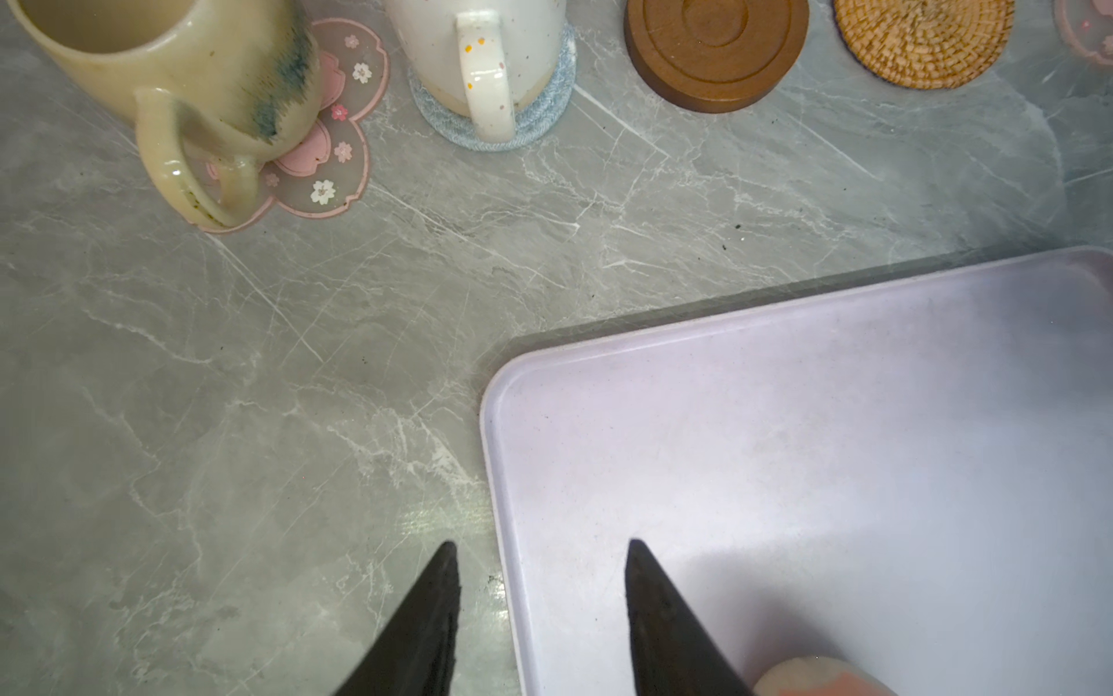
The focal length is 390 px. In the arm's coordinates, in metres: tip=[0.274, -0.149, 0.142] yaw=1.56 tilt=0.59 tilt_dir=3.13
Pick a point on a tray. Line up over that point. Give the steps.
Tray: at (782, 452)
Where the gripper would land: (537, 467)
Offset right in the picture ≈ 0.139 m
Offset up in the picture ≈ 0.008 m
Picture right, in the arm's axes = (cos(yaw), sin(yaw)) = (cos(1.56), sin(1.56)) = (0.011, 1.000)
Picture up, in the arm's axes = (-sin(yaw), cos(yaw)) = (-1.000, 0.011)
Move = offset right × picture right + offset up × picture up = 0.139 × (0.011, 1.000) + 0.008 × (-1.000, 0.011) = (-0.006, 0.139) m
New position = tip + move = (0.274, -0.149) + (-0.006, 0.139) = (0.268, -0.010) m
Length of the move = √((-0.006)² + 0.139²) = 0.139 m
Lined up already (within 0.02 m)? 0.139 ≥ 0.02, so no
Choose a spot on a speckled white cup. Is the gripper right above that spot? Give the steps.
Speckled white cup: at (482, 47)
Where the gripper would land: (537, 467)
Offset right in the picture ≈ -0.021 m
Offset up in the picture ≈ 0.159 m
Picture right, in the arm's axes = (cos(yaw), sin(yaw)) = (cos(1.56), sin(1.56)) = (0.011, 1.000)
Picture up, in the arm's axes = (-sin(yaw), cos(yaw)) = (-1.000, 0.011)
Move = offset right × picture right + offset up × picture up = -0.021 × (0.011, 1.000) + 0.159 × (-1.000, 0.011) = (-0.159, -0.019) m
New position = tip + move = (0.274, -0.149) + (-0.159, -0.019) = (0.115, -0.168) m
Length of the move = √((-0.159)² + (-0.019)²) = 0.160 m
Lined up (within 0.02 m)? 0.160 ≥ 0.02, so no
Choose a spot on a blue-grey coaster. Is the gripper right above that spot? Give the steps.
Blue-grey coaster: at (541, 113)
Where the gripper would land: (537, 467)
Offset right in the picture ≈ 0.002 m
Offset up in the picture ≈ 0.195 m
Picture right, in the arm's axes = (cos(yaw), sin(yaw)) = (cos(1.56), sin(1.56)) = (0.011, 1.000)
Picture up, in the arm's axes = (-sin(yaw), cos(yaw)) = (-1.000, 0.011)
Move = offset right × picture right + offset up × picture up = 0.002 × (0.011, 1.000) + 0.195 × (-1.000, 0.011) = (-0.195, 0.004) m
New position = tip + move = (0.274, -0.149) + (-0.195, 0.004) = (0.079, -0.145) m
Length of the move = √((-0.195)² + 0.004²) = 0.195 m
Lined up (within 0.02 m)? 0.195 ≥ 0.02, so no
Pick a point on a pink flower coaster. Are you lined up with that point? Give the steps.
Pink flower coaster: at (337, 145)
Where the gripper would land: (537, 467)
Offset right in the picture ≈ -0.123 m
Offset up in the picture ≈ 0.179 m
Picture right, in the arm's axes = (cos(yaw), sin(yaw)) = (cos(1.56), sin(1.56)) = (0.011, 1.000)
Picture up, in the arm's axes = (-sin(yaw), cos(yaw)) = (-1.000, 0.011)
Move = offset right × picture right + offset up × picture up = -0.123 × (0.011, 1.000) + 0.179 × (-1.000, 0.011) = (-0.180, -0.121) m
New position = tip + move = (0.274, -0.149) + (-0.180, -0.121) = (0.094, -0.270) m
Length of the move = √((-0.180)² + (-0.121)²) = 0.217 m
Lined up (within 0.02 m)? 0.217 ≥ 0.02, so no
